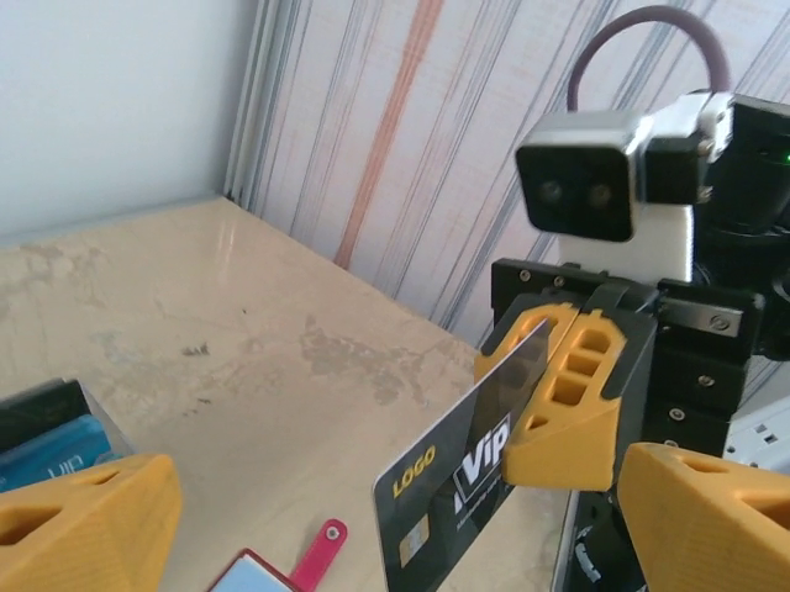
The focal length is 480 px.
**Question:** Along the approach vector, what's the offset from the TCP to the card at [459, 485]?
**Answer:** 2.4 centimeters

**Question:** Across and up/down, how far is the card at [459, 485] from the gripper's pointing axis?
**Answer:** 1.8 centimeters right and 3.1 centimeters down

